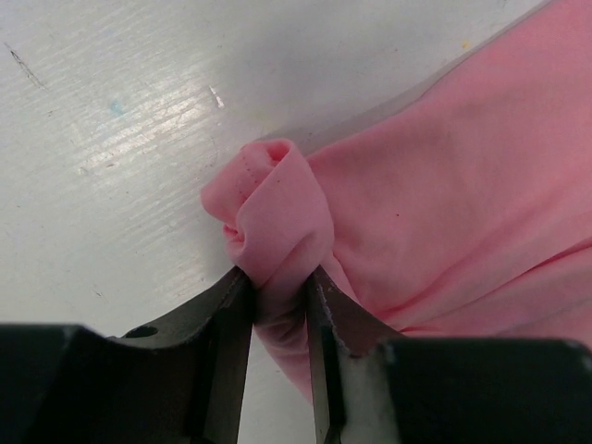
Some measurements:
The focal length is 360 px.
The pink cloth seen at (447, 216): still ahead of the fingertips after they advance 6 cm in the direction they face? No.
Quick one: lateral offset from the jaws to the pink cloth seen at (447, 216) (cm)? Right 7.7 cm.
